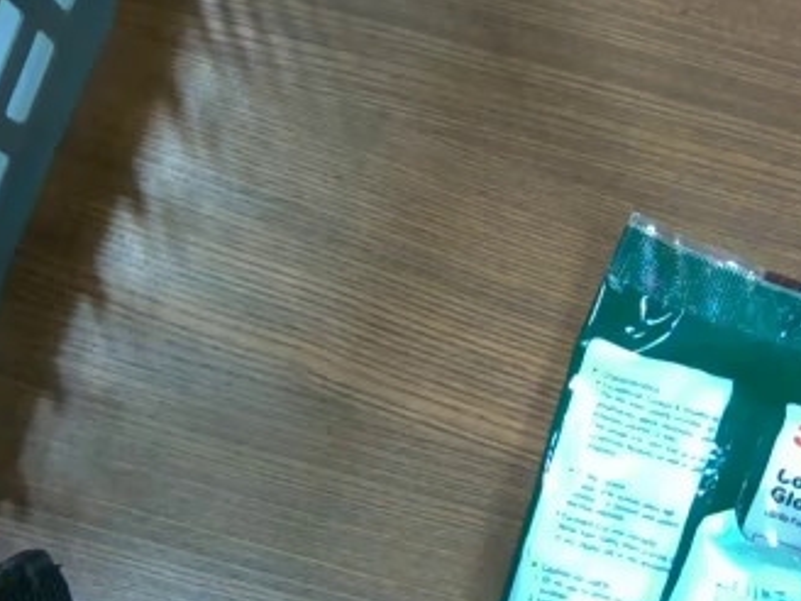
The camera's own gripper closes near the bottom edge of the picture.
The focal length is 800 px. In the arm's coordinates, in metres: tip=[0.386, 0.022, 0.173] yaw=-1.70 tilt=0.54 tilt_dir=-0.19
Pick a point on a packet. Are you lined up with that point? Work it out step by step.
Packet: pixel (758, 418)
Where the gripper would land: (462, 454)
Gap right in the image: about 0.100 m
Gap up in the image: about 0.013 m
Image right, in the arm's axes = (cos(yaw), sin(yaw)) = (cos(-1.70), sin(-1.70)) = (-0.129, -0.992)
Image up, in the arm's axes = (-sin(yaw), cos(yaw)) = (0.992, -0.129)
Move = gap right * image right + gap up * image up = 0.100 * (-0.129, -0.992) + 0.013 * (0.992, -0.129) = (0.000, -0.101) m
New position = tip + move = (0.386, 0.022) + (0.000, -0.101) = (0.386, -0.079) m
Length of the move = sqrt(0.000^2 + (-0.101)^2) = 0.101 m
Lined up (within 0.02 m)? 0.101 >= 0.02, so no
